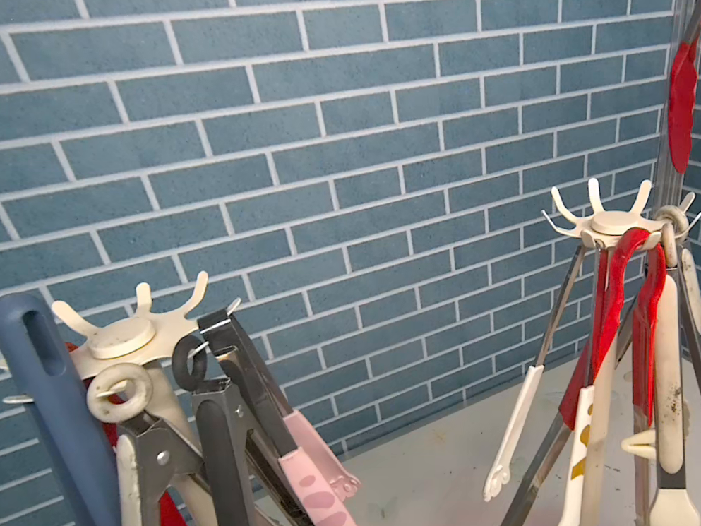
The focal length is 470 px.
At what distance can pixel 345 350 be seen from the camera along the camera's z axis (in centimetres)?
69.5

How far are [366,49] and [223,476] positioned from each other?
48.0cm

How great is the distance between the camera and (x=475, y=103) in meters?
0.637

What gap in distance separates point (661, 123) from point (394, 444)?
669mm

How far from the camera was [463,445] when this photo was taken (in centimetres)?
65.9

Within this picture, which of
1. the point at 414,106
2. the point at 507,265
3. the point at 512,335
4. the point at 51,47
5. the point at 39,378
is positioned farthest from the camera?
the point at 512,335

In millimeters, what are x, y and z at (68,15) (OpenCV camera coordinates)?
(-232, -197, 513)

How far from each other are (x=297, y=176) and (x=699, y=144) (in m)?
0.641

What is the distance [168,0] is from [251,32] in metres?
0.072

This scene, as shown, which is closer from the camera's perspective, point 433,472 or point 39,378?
point 39,378

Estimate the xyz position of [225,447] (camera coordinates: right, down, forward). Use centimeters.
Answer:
(-5.5, 8.1, 23.3)

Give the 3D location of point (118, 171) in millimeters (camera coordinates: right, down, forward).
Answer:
(-219, -80, 558)

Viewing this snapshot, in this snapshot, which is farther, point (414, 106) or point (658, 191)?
point (658, 191)

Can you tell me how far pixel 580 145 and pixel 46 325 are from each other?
2.333 ft

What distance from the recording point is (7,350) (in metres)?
0.214

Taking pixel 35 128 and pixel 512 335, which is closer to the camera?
pixel 35 128

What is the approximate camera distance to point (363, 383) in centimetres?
72.1

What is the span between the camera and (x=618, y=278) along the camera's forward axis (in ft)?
0.768

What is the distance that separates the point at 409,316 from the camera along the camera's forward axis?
2.329 ft

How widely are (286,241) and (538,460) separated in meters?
0.416

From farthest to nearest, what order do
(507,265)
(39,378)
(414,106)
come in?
(507,265) → (414,106) → (39,378)

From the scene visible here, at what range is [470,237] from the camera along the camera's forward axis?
69.9 cm

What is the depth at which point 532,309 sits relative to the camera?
780 mm
